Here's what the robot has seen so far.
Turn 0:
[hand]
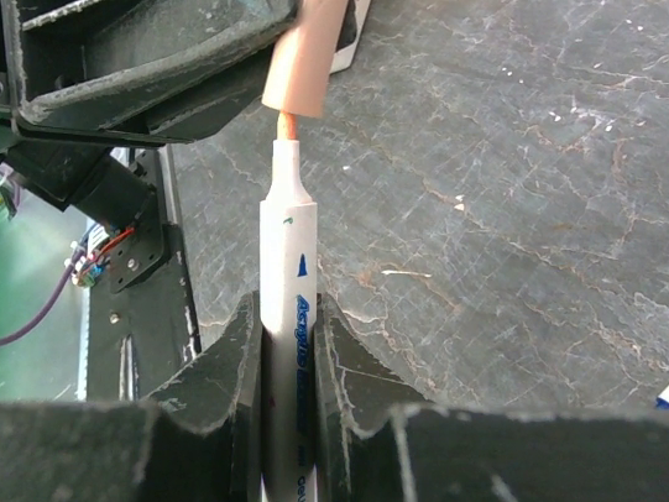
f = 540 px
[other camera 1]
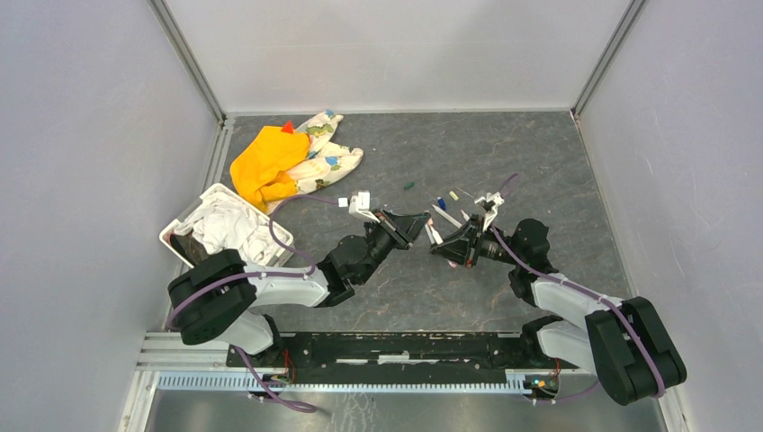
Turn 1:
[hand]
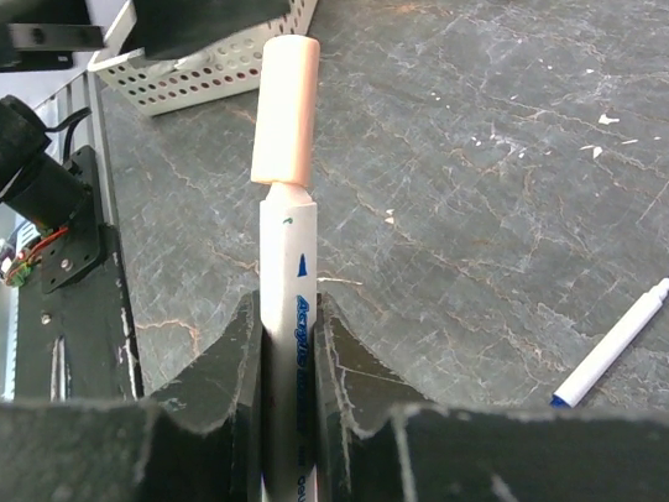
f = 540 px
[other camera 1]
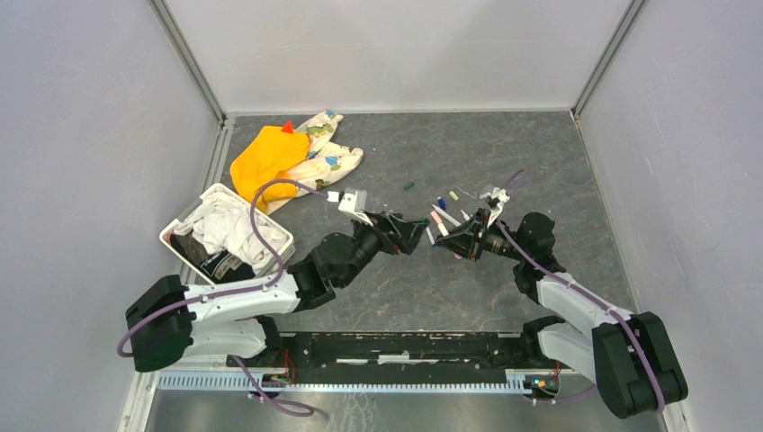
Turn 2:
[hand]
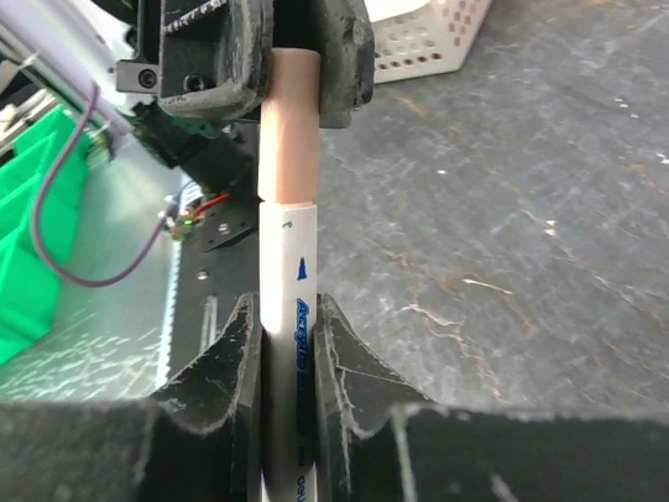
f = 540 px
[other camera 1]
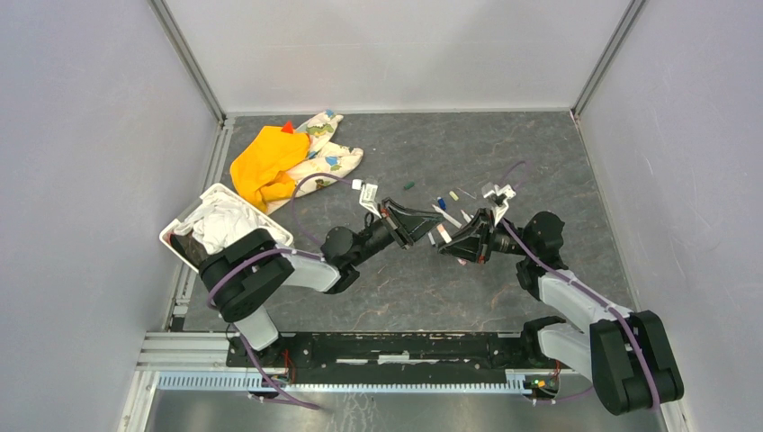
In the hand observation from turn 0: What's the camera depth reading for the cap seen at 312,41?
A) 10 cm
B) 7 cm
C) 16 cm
A
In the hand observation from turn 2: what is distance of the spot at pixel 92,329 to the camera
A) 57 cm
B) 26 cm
A
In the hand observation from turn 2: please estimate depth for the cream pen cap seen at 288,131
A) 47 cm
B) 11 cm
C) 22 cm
B
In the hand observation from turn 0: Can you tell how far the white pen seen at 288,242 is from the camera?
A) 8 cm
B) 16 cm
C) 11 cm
C
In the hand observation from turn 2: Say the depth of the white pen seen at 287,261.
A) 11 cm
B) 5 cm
A
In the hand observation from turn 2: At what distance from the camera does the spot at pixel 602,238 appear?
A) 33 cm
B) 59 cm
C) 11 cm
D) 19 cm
A
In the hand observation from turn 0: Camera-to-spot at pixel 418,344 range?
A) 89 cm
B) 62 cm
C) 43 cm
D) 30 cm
D
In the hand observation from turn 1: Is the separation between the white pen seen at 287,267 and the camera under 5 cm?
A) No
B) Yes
A
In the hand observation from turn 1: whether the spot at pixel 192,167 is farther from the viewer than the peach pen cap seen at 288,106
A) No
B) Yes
B
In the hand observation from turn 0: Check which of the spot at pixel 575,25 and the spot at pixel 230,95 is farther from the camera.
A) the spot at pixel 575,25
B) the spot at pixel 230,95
A
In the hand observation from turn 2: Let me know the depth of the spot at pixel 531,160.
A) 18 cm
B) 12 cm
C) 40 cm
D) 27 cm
C
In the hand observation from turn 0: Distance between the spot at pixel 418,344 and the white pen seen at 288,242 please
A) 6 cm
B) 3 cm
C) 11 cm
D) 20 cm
D
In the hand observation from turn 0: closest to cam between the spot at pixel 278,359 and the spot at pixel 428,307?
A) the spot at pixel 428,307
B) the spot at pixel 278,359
B
